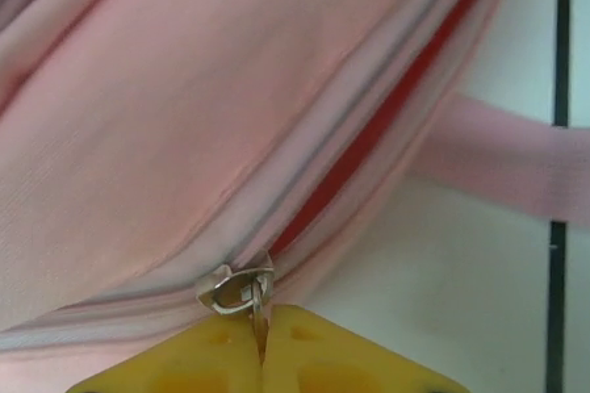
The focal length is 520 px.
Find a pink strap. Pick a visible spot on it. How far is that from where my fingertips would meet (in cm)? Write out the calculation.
Where the fingertips would meet: pixel (263, 339), depth ~ 9.3 cm
Pink strap: pixel (589, 178), depth ~ 13.1 cm
Ahead = object depth - fingertip depth = 13.1 - 9.3 = 3.8 cm
Right of the fingertips ~ 8.4 cm
Down from the fingertips ~ -2.7 cm
Distance = sqrt(ahead**2 + right**2 + down**2) = sqrt(3.8**2 + 8.4**2 + (-2.7)**2) = 9.6 cm
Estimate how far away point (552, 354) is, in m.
0.123
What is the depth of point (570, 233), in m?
0.129
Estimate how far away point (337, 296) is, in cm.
14.4
